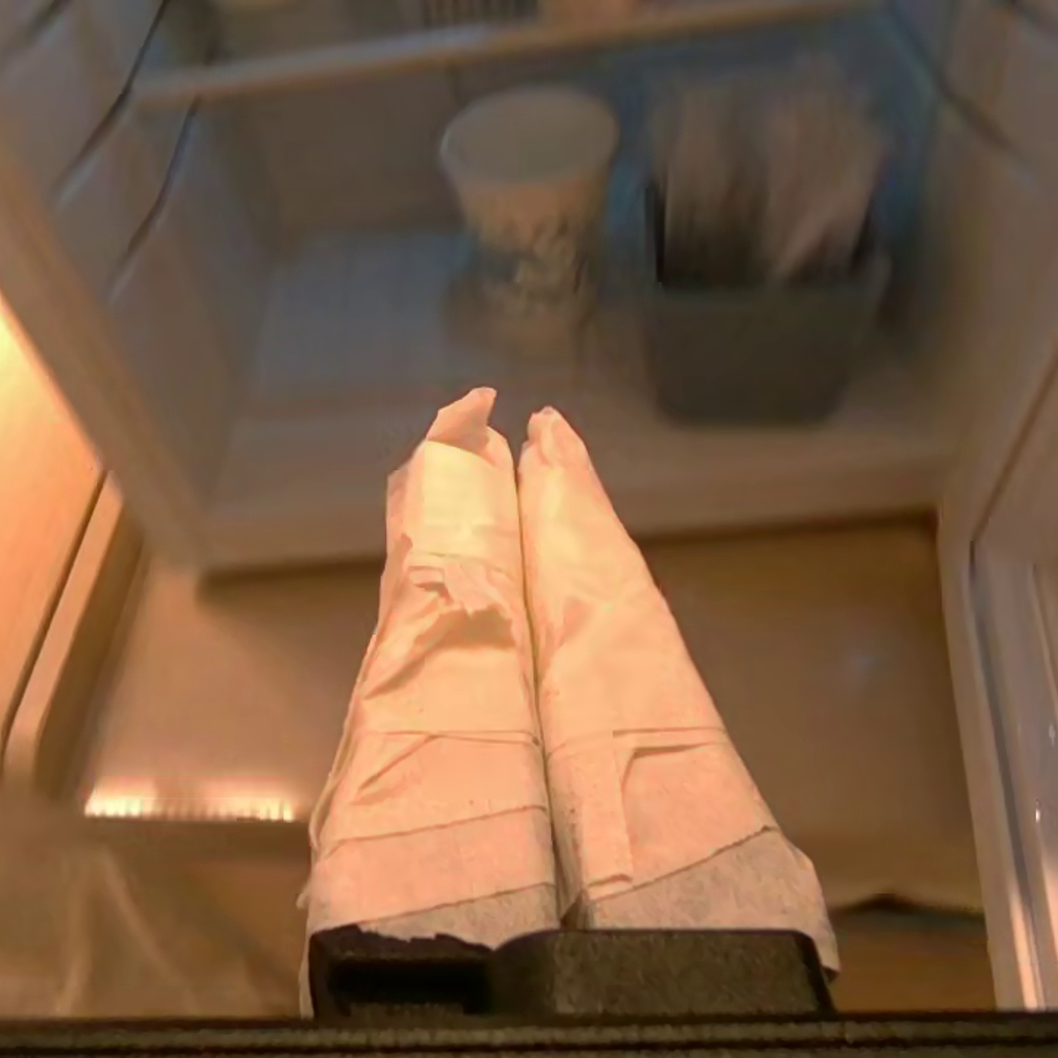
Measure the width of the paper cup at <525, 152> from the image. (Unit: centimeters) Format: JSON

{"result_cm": 6.3}

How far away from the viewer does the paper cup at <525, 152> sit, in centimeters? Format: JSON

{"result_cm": 40.5}

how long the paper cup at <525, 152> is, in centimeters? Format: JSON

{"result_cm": 9.7}

